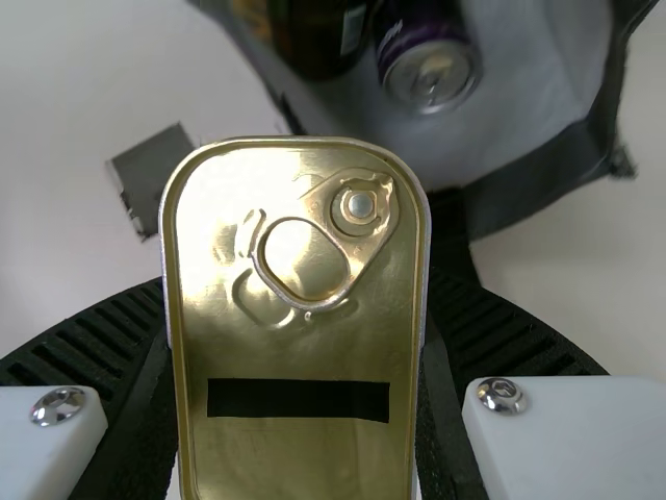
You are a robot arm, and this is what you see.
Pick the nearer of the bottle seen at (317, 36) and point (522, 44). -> Point (522, 44).
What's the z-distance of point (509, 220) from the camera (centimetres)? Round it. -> 20 cm.
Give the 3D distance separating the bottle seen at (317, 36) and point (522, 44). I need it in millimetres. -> 118 mm.
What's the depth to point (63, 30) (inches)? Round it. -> 12 in.
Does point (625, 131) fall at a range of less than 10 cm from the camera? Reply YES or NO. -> NO.
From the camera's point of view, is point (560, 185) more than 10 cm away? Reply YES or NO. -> YES.
